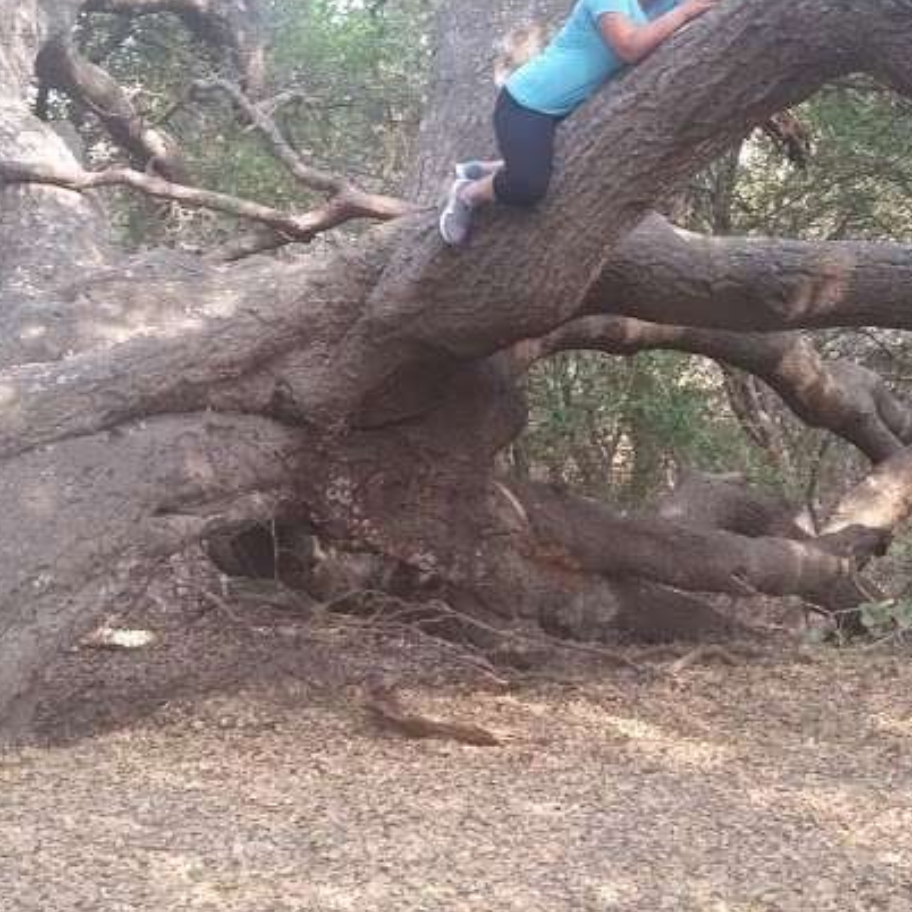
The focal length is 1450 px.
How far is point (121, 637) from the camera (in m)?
6.05
